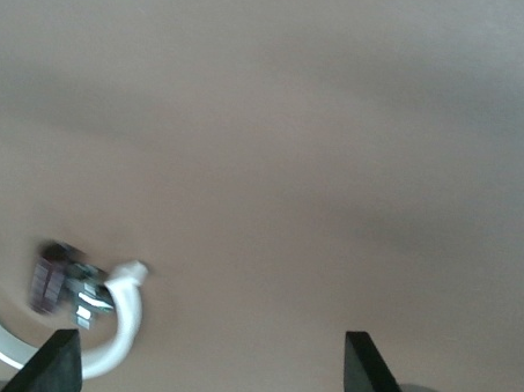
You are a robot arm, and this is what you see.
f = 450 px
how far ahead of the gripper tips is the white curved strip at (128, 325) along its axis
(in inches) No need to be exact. 9
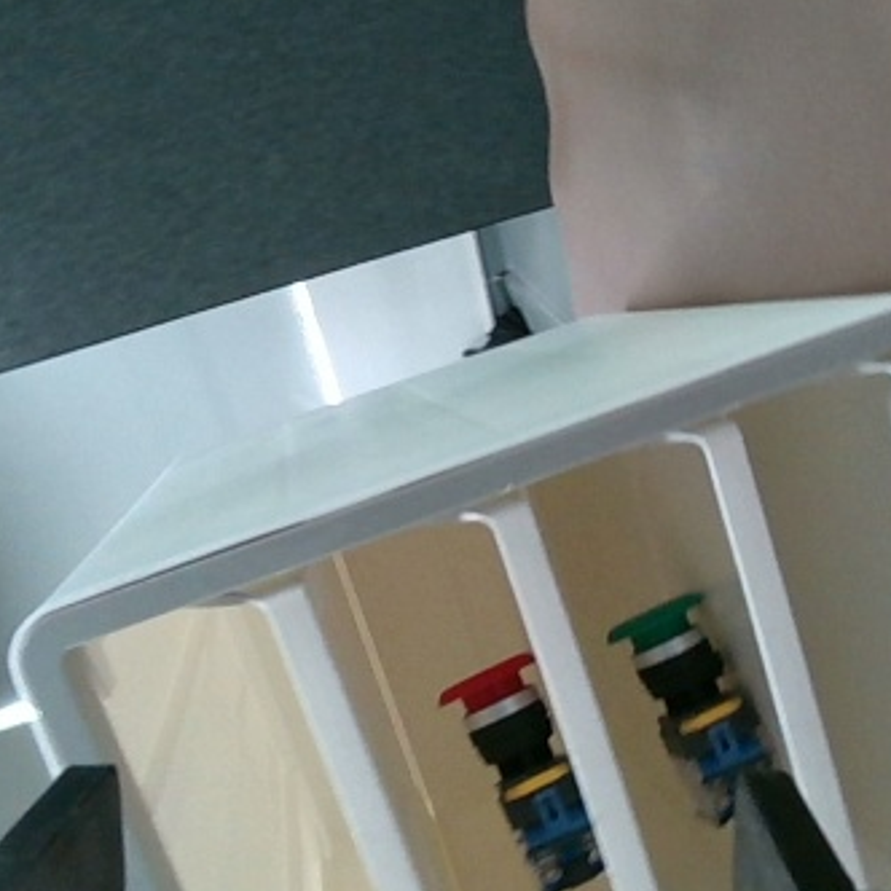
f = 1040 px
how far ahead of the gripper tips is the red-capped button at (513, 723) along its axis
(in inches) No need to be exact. 7
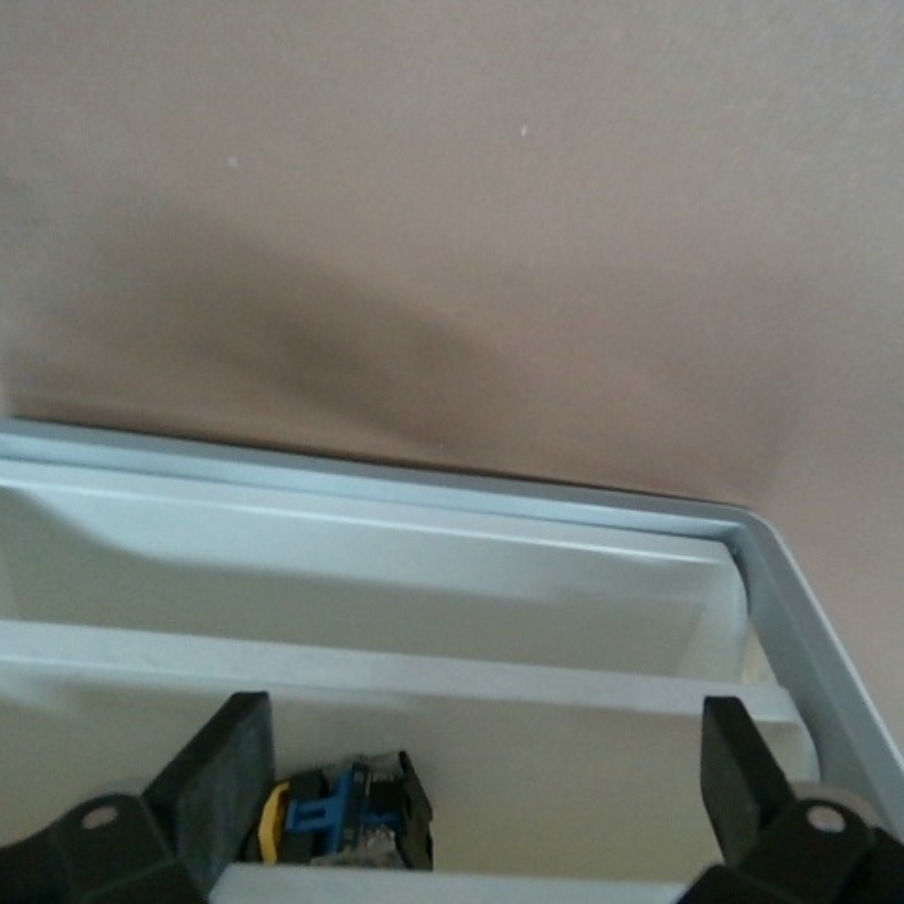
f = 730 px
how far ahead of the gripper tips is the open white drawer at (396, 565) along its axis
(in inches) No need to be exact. 4
